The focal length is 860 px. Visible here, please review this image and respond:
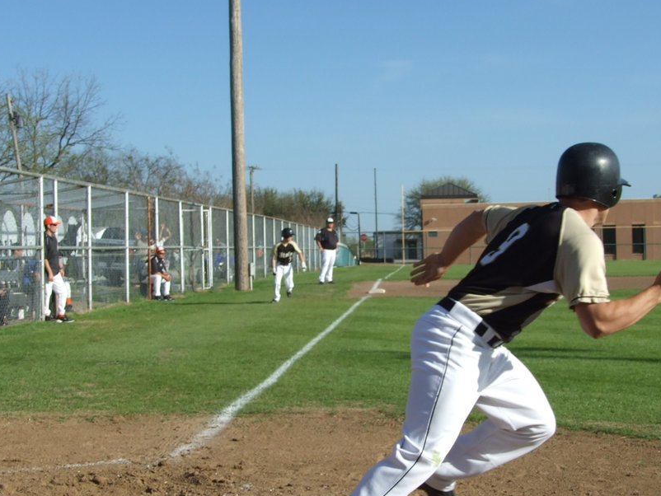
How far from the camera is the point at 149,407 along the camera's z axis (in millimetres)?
7651

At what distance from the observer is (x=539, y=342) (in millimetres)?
12440

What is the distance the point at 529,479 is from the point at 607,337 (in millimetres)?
8315

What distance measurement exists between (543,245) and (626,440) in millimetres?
3265

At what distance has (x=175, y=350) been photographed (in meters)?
11.6

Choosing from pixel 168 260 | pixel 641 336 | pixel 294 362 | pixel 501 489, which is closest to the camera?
pixel 501 489

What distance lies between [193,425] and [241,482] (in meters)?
1.73

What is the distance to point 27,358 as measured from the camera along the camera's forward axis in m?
10.8

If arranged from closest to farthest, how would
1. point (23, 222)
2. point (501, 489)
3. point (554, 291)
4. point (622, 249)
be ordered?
point (554, 291) < point (501, 489) < point (23, 222) < point (622, 249)

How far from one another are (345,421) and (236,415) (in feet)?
3.08

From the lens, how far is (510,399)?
3.93 m

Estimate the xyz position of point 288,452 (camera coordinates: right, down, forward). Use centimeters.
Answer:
(-29, 144, 600)

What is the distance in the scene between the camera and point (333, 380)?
898 centimetres

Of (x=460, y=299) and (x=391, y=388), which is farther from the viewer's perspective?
(x=391, y=388)

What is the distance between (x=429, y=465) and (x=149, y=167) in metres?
49.7

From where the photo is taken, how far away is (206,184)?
194 feet

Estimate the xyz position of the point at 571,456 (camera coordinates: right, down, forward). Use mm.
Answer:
(1658, 1436, 5840)

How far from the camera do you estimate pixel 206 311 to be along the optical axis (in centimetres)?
1828

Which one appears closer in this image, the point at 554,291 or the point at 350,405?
the point at 554,291

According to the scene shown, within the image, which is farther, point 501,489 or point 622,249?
point 622,249

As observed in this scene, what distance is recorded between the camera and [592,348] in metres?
11.6

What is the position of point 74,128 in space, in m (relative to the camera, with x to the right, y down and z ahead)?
(-12.35, -5.76, 42.49)

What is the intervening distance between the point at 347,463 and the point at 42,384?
4.40 meters
